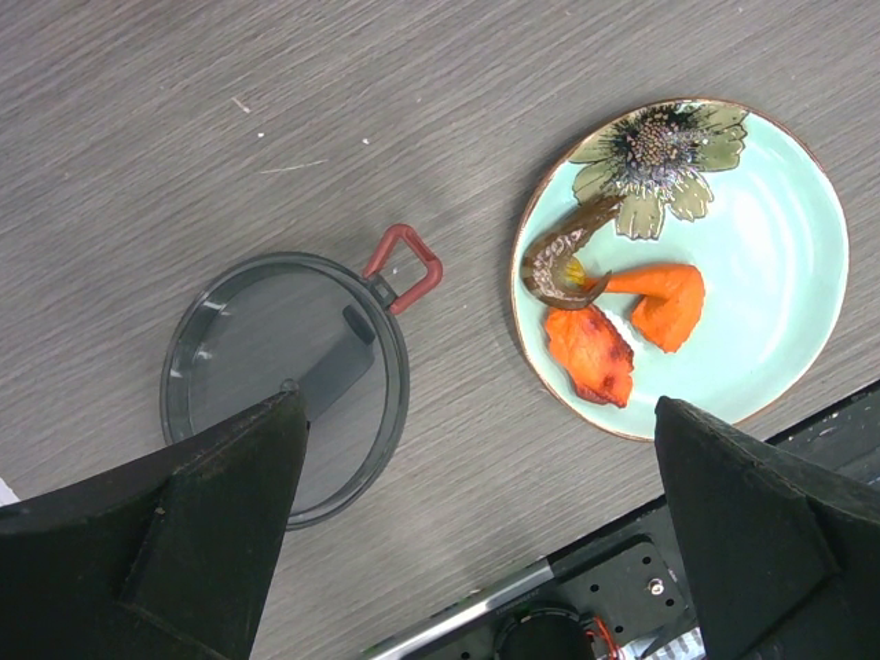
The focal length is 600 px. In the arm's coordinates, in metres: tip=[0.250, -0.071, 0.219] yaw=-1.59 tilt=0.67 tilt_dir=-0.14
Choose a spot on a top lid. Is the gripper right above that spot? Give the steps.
Top lid: pixel (289, 326)
Spot straight below the gripper: (453, 290)
Offset right in the picture ≈ -0.096 m
Offset up in the picture ≈ -0.019 m
Picture right, in the arm's axes = (cos(yaw), sin(yaw)) = (cos(-1.59), sin(-1.59)) = (-0.019, -1.000)
Picture up, in the arm's axes = (-sin(yaw), cos(yaw)) = (1.000, -0.019)
Move = offset right * picture right + offset up * picture up = -0.096 * (-0.019, -1.000) + (-0.019) * (1.000, -0.019) = (-0.017, 0.096) m
Target = tip + move = (0.250, -0.071) + (-0.017, 0.096) = (0.233, 0.025) m
Distance to move = sqrt((-0.017)^2 + 0.096^2) = 0.097 m
Lined up (within 0.02 m)? 0.097 >= 0.02, so no
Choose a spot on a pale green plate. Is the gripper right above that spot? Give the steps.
Pale green plate: pixel (766, 246)
Spot straight below the gripper: (453, 290)
Offset right in the picture ≈ 0.187 m
Offset up in the picture ≈ 0.025 m
Picture right, in the arm's axes = (cos(yaw), sin(yaw)) = (cos(-1.59), sin(-1.59)) = (-0.019, -1.000)
Picture up, in the arm's axes = (-sin(yaw), cos(yaw)) = (1.000, -0.019)
Move = offset right * picture right + offset up * picture up = 0.187 * (-0.019, -1.000) + 0.025 * (1.000, -0.019) = (0.021, -0.187) m
Target = tip + move = (0.250, -0.071) + (0.021, -0.187) = (0.271, -0.258) m
Distance to move = sqrt(0.021^2 + (-0.187)^2) = 0.188 m
Lined up (within 0.02 m)? 0.188 >= 0.02, so no
